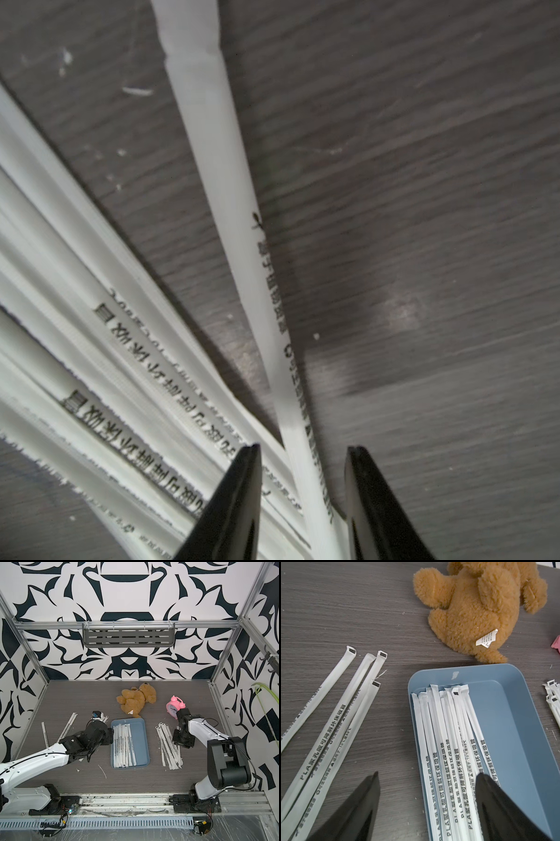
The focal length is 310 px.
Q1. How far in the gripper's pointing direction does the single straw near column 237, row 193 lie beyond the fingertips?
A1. About 22 mm.

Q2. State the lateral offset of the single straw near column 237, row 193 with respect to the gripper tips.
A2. Roughly 21 mm left for the single straw near column 237, row 193.

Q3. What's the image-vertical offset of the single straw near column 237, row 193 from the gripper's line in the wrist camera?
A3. Jog 70 mm up.

